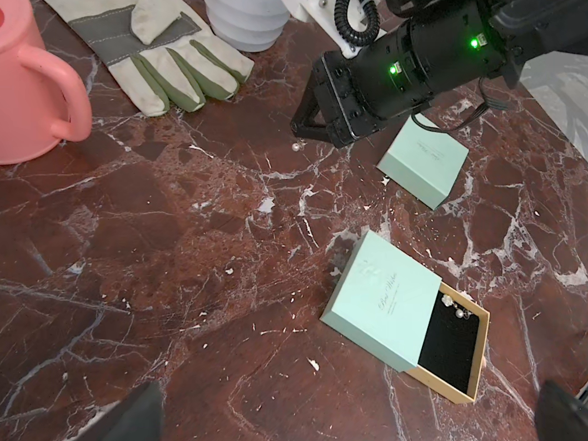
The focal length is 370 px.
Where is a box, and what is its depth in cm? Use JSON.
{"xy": [385, 309], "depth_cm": 35.5}
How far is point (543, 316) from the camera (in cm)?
46.3
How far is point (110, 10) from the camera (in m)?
0.448
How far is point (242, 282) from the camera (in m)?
0.357
